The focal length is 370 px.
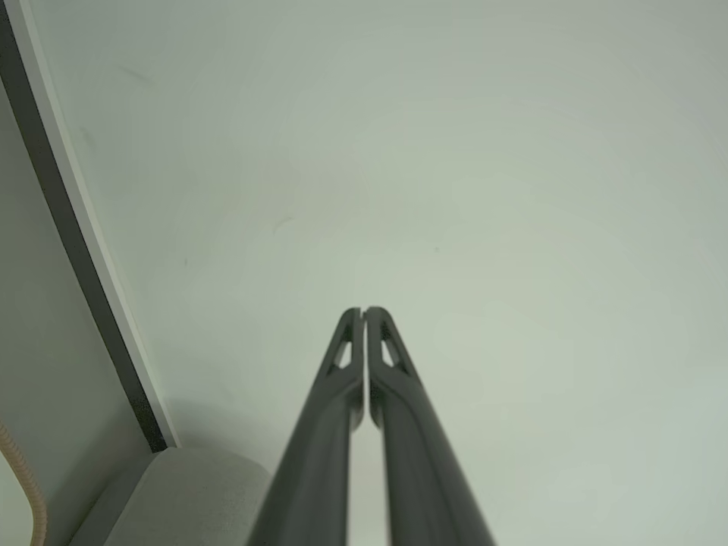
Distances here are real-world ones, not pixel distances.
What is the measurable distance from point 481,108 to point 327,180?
23.2 centimetres

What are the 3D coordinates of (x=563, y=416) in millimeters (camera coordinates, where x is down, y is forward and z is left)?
(301, 758, -416)

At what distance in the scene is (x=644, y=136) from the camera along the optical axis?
518 mm

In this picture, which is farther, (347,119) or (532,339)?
(532,339)

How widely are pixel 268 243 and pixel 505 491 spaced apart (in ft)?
2.688

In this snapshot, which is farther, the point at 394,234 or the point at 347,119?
the point at 394,234

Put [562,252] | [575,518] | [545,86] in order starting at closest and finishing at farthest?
[545,86], [562,252], [575,518]

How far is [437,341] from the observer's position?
67.6 centimetres

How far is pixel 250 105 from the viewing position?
50.0 cm

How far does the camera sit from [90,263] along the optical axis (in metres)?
0.601

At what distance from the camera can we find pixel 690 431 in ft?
2.552

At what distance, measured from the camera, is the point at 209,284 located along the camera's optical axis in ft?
2.051

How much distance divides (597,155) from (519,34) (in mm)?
201

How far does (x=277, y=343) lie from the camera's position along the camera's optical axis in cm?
68.1

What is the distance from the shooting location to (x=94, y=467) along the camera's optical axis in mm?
633

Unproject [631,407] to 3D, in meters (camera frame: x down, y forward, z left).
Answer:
(0.278, 0.745, -0.552)

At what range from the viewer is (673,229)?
0.576 m

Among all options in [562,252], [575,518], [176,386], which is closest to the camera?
[562,252]

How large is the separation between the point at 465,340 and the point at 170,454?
0.597 m

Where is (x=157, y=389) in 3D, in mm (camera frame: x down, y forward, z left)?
(242, 737, 429)

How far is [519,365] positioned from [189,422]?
2.304ft

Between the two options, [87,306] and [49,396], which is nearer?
[49,396]

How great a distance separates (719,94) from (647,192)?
148mm
